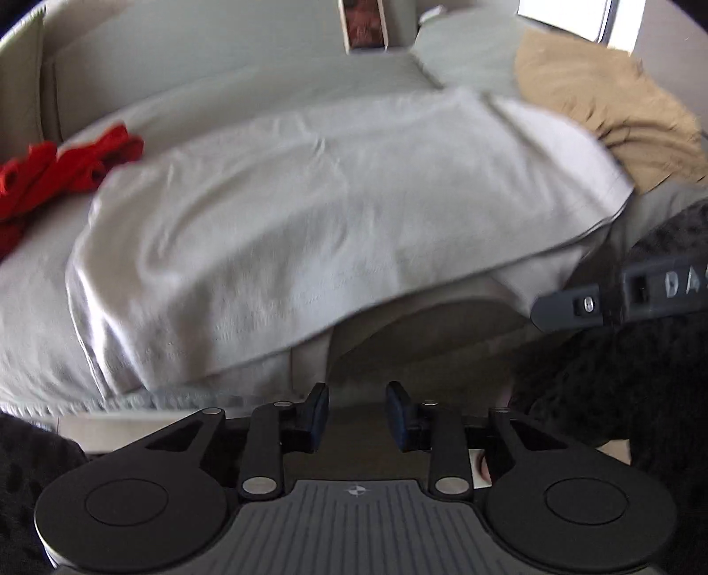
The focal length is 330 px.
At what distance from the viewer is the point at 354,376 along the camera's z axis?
182mm

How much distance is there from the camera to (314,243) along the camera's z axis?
0.539ft

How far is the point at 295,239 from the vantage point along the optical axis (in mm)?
165

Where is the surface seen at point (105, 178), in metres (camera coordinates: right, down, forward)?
(-0.283, -0.147, 0.264)

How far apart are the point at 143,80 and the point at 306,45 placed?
354mm

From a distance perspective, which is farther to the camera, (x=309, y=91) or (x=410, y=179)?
(x=309, y=91)

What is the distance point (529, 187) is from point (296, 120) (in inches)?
8.42

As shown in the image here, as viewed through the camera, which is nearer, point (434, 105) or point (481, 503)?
point (481, 503)

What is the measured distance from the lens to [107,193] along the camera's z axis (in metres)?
0.19

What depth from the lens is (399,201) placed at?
0.18m

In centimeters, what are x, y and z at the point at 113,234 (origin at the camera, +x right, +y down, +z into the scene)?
(-16.0, -5.0, 16.8)

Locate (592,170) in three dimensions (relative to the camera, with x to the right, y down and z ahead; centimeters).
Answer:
(17.8, -10.6, 18.6)

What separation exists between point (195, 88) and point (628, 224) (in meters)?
0.64

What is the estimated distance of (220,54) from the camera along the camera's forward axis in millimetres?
455

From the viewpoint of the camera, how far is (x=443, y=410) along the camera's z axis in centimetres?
9.7

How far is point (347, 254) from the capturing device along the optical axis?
0.16 meters

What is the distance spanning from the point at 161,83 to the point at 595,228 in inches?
29.91

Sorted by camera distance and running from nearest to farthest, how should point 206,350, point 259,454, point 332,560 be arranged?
point 332,560, point 259,454, point 206,350

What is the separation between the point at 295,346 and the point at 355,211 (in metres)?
0.08

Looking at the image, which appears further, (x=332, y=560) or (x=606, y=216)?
(x=606, y=216)

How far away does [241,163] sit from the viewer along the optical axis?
221mm

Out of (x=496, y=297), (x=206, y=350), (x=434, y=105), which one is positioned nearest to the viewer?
(x=206, y=350)

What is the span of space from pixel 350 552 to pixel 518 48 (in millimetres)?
501
